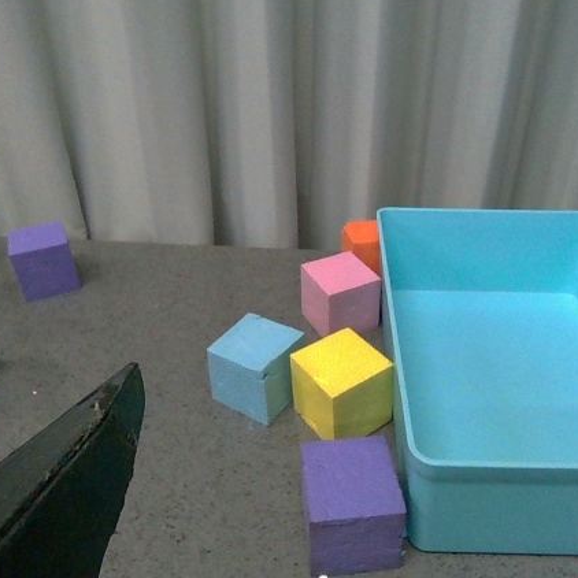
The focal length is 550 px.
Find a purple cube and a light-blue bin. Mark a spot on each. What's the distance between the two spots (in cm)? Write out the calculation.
Purple cube: at (355, 506), depth ≈ 32.0 cm
Light-blue bin: at (510, 303), depth ≈ 60.2 cm
Offset across the image ≈ 21.6 cm
Depth offset = 60.2 − 32.0 = 28.2 cm
Total distance = √(offset across the image² + depth offset²) = √(21.6² + 28.2²) = 35.5 cm
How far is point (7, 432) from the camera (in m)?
0.448
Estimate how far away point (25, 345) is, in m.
0.543
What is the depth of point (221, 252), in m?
0.704
